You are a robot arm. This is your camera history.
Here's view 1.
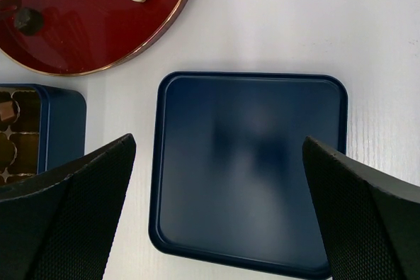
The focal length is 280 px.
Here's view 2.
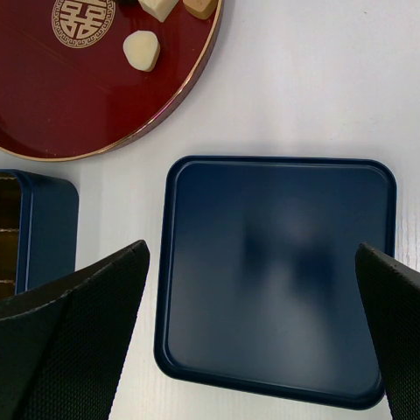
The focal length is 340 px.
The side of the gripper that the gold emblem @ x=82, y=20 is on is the left.
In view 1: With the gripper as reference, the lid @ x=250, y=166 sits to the right.
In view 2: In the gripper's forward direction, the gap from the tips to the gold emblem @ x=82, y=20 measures 0.267 metres.
